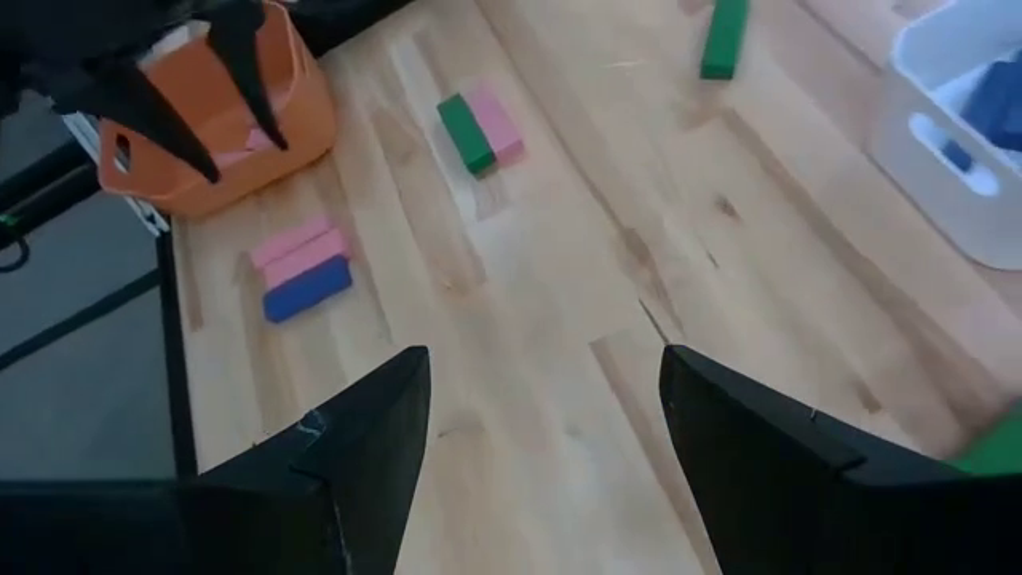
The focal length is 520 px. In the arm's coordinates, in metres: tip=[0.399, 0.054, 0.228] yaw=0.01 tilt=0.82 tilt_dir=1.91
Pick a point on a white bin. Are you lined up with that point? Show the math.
White bin: at (966, 37)
Spot straight below the gripper: (655, 460)
Error right in the picture ≈ 0.206 m
Error up in the picture ≈ 0.228 m
Picture right, in the arm's axes = (cos(yaw), sin(yaw)) = (cos(0.01), sin(0.01)) = (1.000, 0.010)
Picture up, in the arm's axes = (-sin(yaw), cos(yaw)) = (-0.010, 1.000)
Move = error right * picture right + error up * picture up = 0.206 * (1.000, 0.010) + 0.228 * (-0.010, 1.000) = (0.204, 0.230) m
Goal = tip + move = (0.399, 0.054) + (0.204, 0.230) = (0.603, 0.284) m
Length of the move = sqrt(0.204^2 + 0.230^2) = 0.307 m
Lined up (within 0.02 m)? 0.307 >= 0.02, so no
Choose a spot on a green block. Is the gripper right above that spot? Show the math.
Green block: at (476, 154)
Spot straight below the gripper: (655, 460)
Error right in the picture ≈ -0.113 m
Error up in the picture ≈ 0.236 m
Picture right, in the arm's axes = (cos(yaw), sin(yaw)) = (cos(0.01), sin(0.01)) = (1.000, 0.010)
Picture up, in the arm's axes = (-sin(yaw), cos(yaw)) = (-0.010, 1.000)
Move = error right * picture right + error up * picture up = -0.113 * (1.000, 0.010) + 0.236 * (-0.010, 1.000) = (-0.115, 0.235) m
Goal = tip + move = (0.399, 0.054) + (-0.115, 0.235) = (0.284, 0.289) m
Length of the move = sqrt((-0.115)^2 + 0.235^2) = 0.262 m
Lined up (within 0.02 m)? 0.262 >= 0.02, so no
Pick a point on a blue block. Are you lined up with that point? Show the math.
Blue block: at (324, 280)
Spot straight below the gripper: (655, 460)
Error right in the picture ≈ -0.244 m
Error up in the picture ≈ 0.143 m
Picture right, in the arm's axes = (cos(yaw), sin(yaw)) = (cos(0.01), sin(0.01)) = (1.000, 0.010)
Picture up, in the arm's axes = (-sin(yaw), cos(yaw)) = (-0.010, 1.000)
Move = error right * picture right + error up * picture up = -0.244 * (1.000, 0.010) + 0.143 * (-0.010, 1.000) = (-0.245, 0.141) m
Goal = tip + move = (0.399, 0.054) + (-0.245, 0.141) = (0.154, 0.195) m
Length of the move = sqrt((-0.245)^2 + 0.141^2) = 0.283 m
Lined up (within 0.02 m)? 0.283 >= 0.02, so no
